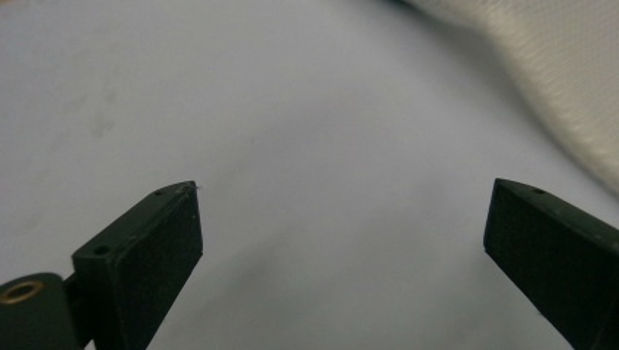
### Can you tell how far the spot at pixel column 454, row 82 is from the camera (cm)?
15.4 centimeters.

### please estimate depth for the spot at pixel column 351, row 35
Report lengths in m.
0.178 meters.

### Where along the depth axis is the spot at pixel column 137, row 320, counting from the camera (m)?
0.062 meters.

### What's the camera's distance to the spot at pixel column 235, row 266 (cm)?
11.7 centimeters.

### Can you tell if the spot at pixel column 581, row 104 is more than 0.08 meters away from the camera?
Yes.

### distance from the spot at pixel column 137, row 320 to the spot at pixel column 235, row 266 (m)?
0.055 meters.

